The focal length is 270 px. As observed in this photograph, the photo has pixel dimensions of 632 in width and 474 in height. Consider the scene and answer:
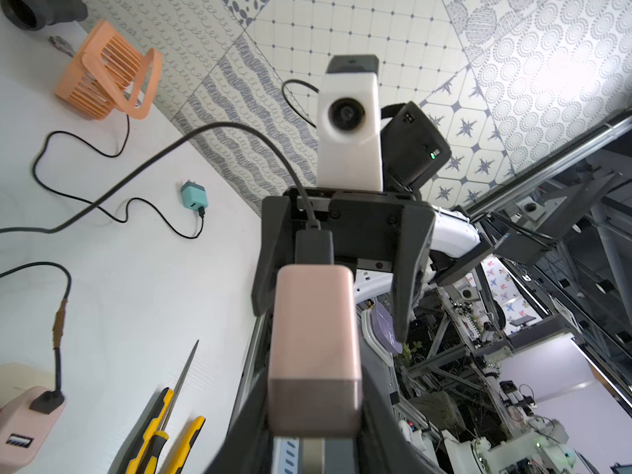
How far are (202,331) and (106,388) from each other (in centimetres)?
13.1

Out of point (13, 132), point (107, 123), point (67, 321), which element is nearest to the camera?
point (67, 321)

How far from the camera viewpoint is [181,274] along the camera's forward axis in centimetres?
41.5

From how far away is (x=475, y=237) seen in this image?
486 millimetres

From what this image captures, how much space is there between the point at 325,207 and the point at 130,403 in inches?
11.27

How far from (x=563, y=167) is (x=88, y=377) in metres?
0.922

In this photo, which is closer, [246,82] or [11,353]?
[11,353]

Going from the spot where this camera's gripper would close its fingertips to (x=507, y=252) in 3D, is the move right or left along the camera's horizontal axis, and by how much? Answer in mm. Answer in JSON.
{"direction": "right", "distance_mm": 431}

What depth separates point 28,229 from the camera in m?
0.282

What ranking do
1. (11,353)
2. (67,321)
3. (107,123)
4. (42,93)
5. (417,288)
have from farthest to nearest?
(107,123)
(42,93)
(67,321)
(11,353)
(417,288)

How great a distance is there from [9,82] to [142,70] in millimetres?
162

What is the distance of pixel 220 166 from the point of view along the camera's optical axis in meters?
0.676

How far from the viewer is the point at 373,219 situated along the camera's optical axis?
7.42 inches

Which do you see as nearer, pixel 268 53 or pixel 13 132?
pixel 13 132

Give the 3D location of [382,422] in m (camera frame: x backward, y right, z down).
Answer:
(-0.069, 0.017, 0.044)

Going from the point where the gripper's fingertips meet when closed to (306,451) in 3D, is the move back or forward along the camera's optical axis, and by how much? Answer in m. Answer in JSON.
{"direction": "back", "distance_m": 0.018}

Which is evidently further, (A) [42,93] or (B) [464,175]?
(B) [464,175]

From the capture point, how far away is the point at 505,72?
548 mm

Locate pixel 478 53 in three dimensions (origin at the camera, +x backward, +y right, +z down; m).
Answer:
(-0.533, 0.330, -0.349)

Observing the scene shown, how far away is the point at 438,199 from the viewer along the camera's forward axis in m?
0.705

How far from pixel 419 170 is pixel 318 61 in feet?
1.525

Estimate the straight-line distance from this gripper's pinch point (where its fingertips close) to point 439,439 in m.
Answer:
0.887

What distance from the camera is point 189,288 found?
0.413m

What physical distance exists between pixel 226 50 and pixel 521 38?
596mm

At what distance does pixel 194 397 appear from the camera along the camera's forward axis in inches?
13.27

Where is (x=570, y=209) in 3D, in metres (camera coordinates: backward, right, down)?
(-0.549, 0.527, -0.054)

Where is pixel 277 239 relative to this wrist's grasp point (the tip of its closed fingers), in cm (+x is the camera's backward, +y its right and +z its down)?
(-6.3, -2.3, -4.7)
